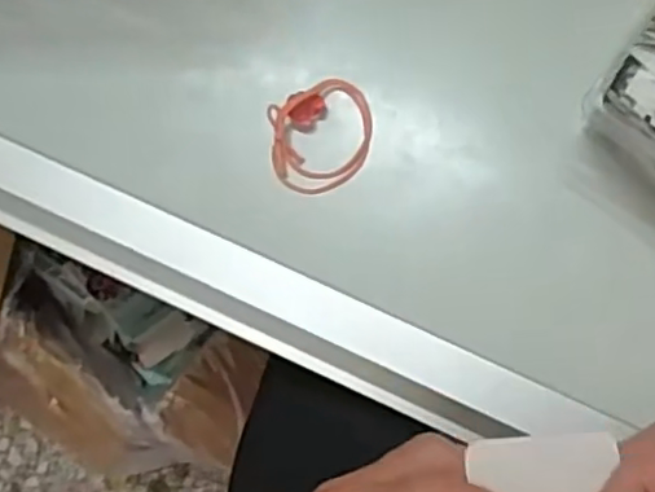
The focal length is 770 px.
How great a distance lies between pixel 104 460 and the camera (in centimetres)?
82.3

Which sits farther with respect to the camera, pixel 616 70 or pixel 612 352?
pixel 612 352

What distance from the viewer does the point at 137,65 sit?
44.7 cm

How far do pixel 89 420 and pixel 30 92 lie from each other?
0.444 metres

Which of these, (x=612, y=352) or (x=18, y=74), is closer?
(x=18, y=74)

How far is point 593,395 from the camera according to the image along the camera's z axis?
1.841 ft

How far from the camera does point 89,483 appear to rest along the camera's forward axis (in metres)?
1.082

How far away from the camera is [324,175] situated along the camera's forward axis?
39.4cm

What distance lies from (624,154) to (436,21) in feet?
0.504

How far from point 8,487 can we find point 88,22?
0.825 m

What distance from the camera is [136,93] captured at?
0.451 meters

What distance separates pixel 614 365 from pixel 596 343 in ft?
0.068

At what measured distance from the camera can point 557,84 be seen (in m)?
0.477

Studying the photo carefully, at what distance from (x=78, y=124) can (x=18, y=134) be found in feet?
0.104

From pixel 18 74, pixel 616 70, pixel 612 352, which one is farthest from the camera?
pixel 612 352

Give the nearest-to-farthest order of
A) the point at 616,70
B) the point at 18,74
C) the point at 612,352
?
1. the point at 616,70
2. the point at 18,74
3. the point at 612,352

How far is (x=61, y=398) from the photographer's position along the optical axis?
0.809 metres

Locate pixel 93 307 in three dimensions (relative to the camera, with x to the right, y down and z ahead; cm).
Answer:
(-23.5, 6.0, 83.6)

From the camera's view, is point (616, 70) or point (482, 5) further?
point (482, 5)

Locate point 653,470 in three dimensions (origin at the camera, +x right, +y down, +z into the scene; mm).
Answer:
(127, 88, 295)

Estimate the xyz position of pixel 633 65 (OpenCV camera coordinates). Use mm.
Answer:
(142, -84, 338)

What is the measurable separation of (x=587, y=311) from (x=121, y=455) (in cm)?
49.5

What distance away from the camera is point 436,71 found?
0.481m
